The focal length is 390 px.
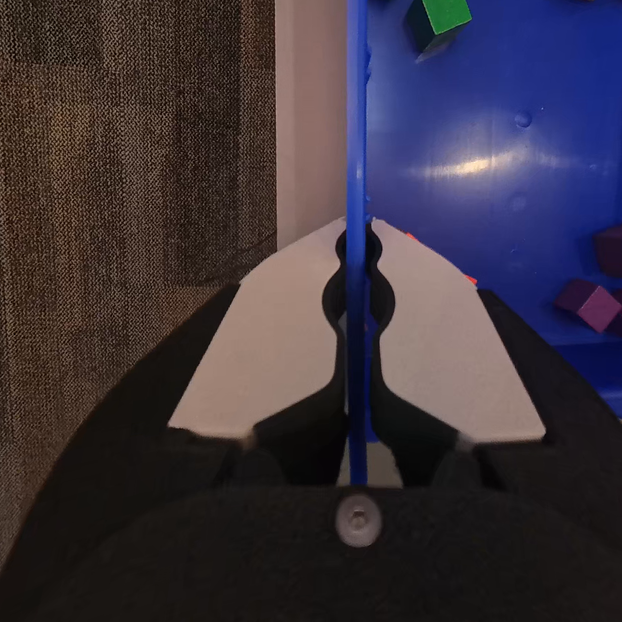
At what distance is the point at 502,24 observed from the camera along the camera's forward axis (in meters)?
0.167

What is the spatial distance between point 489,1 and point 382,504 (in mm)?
228

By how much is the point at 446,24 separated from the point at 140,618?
206 millimetres

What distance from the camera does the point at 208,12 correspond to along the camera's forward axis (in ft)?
2.622

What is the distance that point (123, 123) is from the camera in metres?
0.867

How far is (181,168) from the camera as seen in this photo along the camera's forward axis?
89.8cm

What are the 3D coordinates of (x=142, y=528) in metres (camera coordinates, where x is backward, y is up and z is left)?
(-0.056, -0.026, 0.020)

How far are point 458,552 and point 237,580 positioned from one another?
0.026 metres

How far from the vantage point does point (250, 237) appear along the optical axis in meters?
0.950

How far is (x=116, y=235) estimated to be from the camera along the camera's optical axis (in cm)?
94.2

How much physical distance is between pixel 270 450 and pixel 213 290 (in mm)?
947

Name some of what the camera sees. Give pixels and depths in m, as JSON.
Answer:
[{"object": "blue box", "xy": [357, 91], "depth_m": 0.093}]

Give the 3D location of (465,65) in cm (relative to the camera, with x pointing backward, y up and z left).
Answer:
(-17.3, 12.8, -8.0)

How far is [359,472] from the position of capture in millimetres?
128

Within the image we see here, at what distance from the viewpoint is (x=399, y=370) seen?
0.075 m
